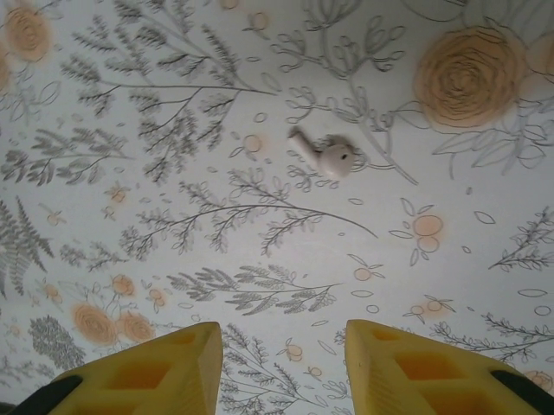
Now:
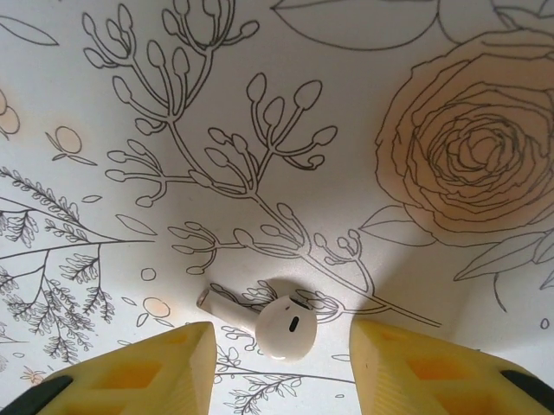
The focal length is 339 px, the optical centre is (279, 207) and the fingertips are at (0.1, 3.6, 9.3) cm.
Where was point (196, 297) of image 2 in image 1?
[283, 140]
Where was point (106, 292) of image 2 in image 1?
[223, 126]
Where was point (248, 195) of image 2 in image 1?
[345, 78]
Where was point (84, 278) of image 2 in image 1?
[213, 113]
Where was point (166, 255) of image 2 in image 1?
[279, 106]
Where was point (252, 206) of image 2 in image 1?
[344, 85]
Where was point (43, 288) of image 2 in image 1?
[178, 115]
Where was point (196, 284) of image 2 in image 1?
[288, 130]
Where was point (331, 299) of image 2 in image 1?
[364, 155]
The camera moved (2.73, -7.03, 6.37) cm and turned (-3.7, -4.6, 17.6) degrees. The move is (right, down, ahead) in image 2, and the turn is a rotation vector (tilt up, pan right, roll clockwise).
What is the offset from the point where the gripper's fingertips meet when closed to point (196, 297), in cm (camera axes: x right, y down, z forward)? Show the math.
Match in image 1: (283, 140)
Lens distortion: small
Corrected for the turn = (283, 140) rotated by (3.7, 4.6, -17.6) degrees = (286, 115)
Parallax in y = 115 − 297 = -182 px
Pixels from centre = 115 − 207 = -92 px
Depth = (focal length × move down − pixels from centre × move ahead) / parallax = (339 × (-7.03) − (-92) × 6.37) / (-182) = (-2383.17 − (-586.04)) / (-182) = -1797.13 / (-182) = 9.9 cm
Right of the camera = (x − centre x) × depth / focal length = (196 − 279) × 9.9 / 339 = -2.4 cm
Down from the camera = (y − centre y) × depth / focal length = (297 − 207) × 9.9 / 339 = 2.6 cm
Offset = (right, down, depth) − fingertips = (-2.4, 2.6, 9.9) − (0.1, 3.6, 9.3) = (-2.5, -1.0, 0.6) cm
Between the fingers? maybe
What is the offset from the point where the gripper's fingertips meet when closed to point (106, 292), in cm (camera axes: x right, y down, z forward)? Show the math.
Match in image 1: (223, 126)
Lens distortion: small
Corrected for the turn = (223, 126) rotated by (3.7, 4.6, -17.6) degrees = (224, 121)
Parallax in y = 121 − 292 = -171 px
Pixels from centre = 121 − 207 = -86 px
Depth = (focal length × move down − pixels from centre × move ahead) / parallax = (339 × (-7.03) − (-86) × 6.37) / (-171) = (-2383.17 − (-547.82)) / (-171) = -1835.35 / (-171) = 10.7 cm
Right of the camera = (x − centre x) × depth / focal length = (106 − 279) × 10.7 / 339 = -5.5 cm
Down from the camera = (y − centre y) × depth / focal length = (292 − 207) × 10.7 / 339 = 2.7 cm
Offset = (right, down, depth) − fingertips = (-5.5, 2.7, 10.7) − (0.1, 3.6, 9.3) = (-5.6, -0.9, 1.4) cm
Between the fingers? no
